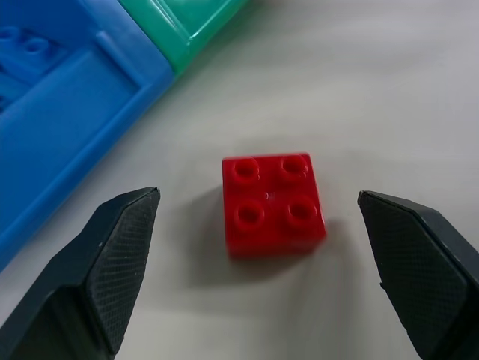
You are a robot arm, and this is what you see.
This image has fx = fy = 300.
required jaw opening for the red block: 3.2 centimeters
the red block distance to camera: 10.1 centimeters
